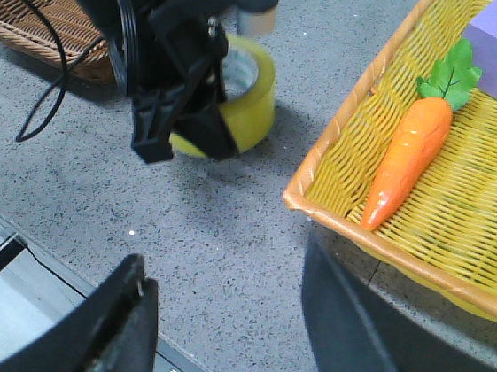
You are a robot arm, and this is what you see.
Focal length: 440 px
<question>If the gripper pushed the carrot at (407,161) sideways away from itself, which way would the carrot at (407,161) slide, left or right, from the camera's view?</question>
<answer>right</answer>
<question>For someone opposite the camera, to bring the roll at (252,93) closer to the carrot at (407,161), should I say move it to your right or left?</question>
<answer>left</answer>
